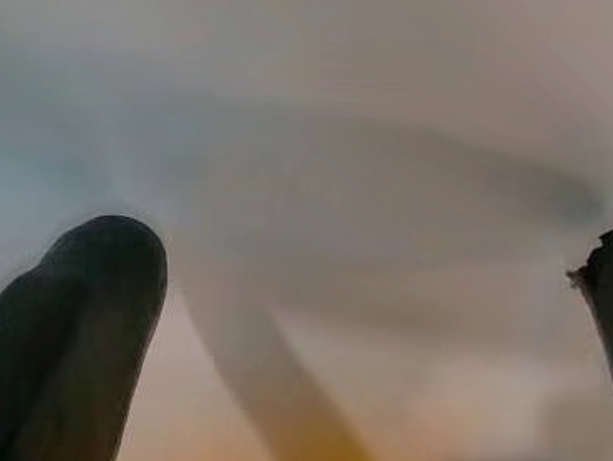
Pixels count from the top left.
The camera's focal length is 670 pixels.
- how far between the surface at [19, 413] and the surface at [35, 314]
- around 0.013 meters
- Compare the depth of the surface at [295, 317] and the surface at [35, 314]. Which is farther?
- the surface at [295, 317]
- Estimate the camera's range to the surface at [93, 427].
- around 0.075 meters
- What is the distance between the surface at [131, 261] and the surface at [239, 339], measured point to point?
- around 0.045 meters
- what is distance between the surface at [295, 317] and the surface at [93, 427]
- around 0.057 meters
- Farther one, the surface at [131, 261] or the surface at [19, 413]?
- the surface at [131, 261]
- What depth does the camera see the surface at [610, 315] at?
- around 0.094 meters
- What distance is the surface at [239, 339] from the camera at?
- around 0.130 meters
